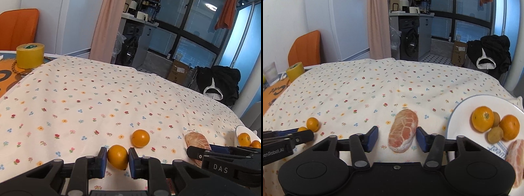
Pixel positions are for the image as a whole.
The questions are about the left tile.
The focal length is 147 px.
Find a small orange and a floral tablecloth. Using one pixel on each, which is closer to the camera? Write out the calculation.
Small orange: at (118, 156), depth ≈ 14.2 cm
Floral tablecloth: at (88, 95), depth ≈ 27.6 cm
Comparison: 14.2 < 27.6
Answer: small orange
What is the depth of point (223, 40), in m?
1.846
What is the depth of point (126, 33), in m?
1.418
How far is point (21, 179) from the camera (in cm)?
6.1
